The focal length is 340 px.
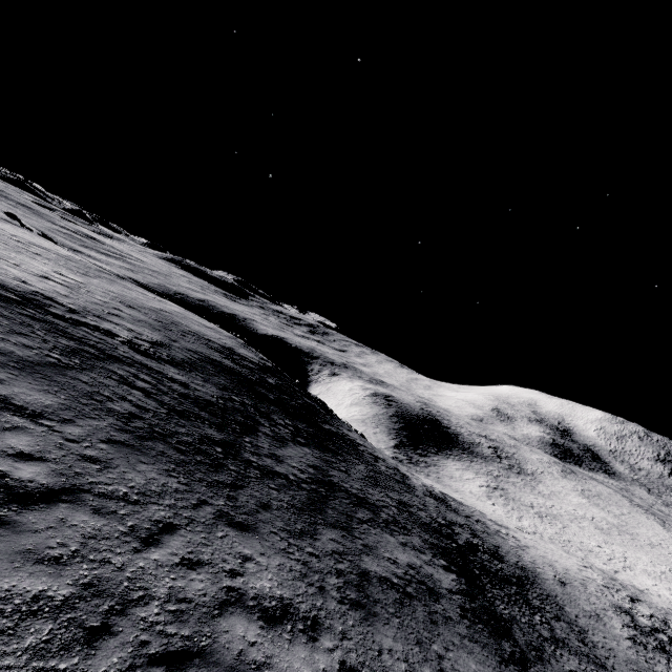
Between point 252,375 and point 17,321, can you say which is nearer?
point 17,321

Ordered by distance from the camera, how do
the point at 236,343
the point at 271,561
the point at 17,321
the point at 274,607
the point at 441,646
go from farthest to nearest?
1. the point at 236,343
2. the point at 17,321
3. the point at 441,646
4. the point at 271,561
5. the point at 274,607

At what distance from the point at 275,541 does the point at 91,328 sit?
13.3 metres

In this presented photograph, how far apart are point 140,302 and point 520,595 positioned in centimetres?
3253

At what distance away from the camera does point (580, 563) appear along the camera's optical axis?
3600cm

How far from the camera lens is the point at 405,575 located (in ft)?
44.1

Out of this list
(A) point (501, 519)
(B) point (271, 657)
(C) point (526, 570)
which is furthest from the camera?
(A) point (501, 519)

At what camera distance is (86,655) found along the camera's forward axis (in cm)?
475

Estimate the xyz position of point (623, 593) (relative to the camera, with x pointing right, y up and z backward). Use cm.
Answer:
(2666, -2393, -3119)

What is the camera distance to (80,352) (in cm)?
1304

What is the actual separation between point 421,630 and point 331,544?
3715mm

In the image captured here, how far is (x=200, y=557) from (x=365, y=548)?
7876 mm

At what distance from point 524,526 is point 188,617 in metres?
62.8

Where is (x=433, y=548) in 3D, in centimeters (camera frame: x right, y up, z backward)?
(528, -1157, -1828)

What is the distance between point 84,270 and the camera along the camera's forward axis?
93.8ft

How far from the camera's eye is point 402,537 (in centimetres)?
1703

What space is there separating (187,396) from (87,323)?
6219mm

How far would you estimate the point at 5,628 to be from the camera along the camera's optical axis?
4477 mm

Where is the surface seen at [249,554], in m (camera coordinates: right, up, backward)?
(-2.26, -5.70, -8.75)

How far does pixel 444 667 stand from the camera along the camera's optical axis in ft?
31.9

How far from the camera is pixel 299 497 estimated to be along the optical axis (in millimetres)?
13594

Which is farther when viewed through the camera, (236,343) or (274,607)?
(236,343)

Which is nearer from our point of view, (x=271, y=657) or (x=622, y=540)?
(x=271, y=657)
